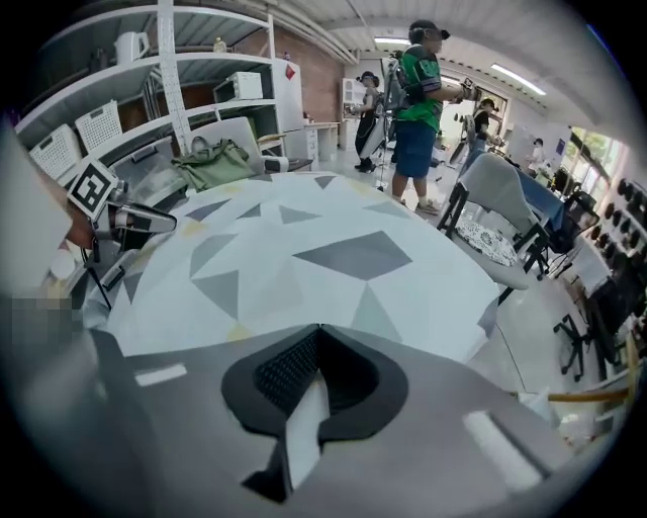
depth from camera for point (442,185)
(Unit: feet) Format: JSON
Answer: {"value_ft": 6.7}
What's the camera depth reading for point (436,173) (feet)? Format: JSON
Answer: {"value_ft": 8.2}
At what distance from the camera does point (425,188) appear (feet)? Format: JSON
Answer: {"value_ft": 4.1}
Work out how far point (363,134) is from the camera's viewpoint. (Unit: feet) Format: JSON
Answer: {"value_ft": 6.0}
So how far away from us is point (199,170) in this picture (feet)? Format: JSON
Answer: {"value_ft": 2.2}
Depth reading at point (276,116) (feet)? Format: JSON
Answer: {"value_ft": 4.0}
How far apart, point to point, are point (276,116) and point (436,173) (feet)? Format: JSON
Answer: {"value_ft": 10.2}
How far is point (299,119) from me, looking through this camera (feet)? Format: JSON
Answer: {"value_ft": 5.1}
